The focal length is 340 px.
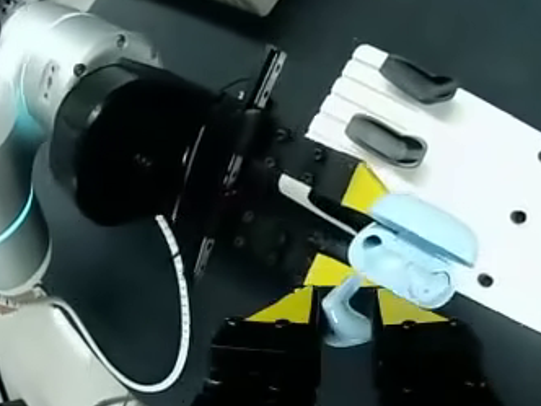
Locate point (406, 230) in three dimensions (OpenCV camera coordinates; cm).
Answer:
(5.1, 1.1, 12.2)

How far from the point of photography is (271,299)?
1.053ft

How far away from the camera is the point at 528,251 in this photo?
0.228 metres

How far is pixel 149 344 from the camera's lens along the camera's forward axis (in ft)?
1.241

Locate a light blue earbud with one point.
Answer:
(344, 325)

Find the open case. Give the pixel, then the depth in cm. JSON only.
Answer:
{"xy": [406, 248], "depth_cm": 13.5}

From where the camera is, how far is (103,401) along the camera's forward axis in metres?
0.647

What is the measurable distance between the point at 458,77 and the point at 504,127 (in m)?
0.065

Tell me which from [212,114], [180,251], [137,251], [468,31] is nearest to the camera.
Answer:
[212,114]

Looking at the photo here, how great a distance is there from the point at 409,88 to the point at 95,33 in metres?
0.243

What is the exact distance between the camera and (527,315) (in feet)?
0.742

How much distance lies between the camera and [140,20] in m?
0.419

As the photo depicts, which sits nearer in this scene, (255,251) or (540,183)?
(255,251)

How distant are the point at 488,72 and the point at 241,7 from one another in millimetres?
272

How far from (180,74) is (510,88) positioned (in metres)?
0.358

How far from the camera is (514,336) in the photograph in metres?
0.235

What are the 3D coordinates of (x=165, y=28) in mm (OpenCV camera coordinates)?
(-149, -220, 397)

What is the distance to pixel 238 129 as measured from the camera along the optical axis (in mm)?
165

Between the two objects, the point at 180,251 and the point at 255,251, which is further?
the point at 180,251
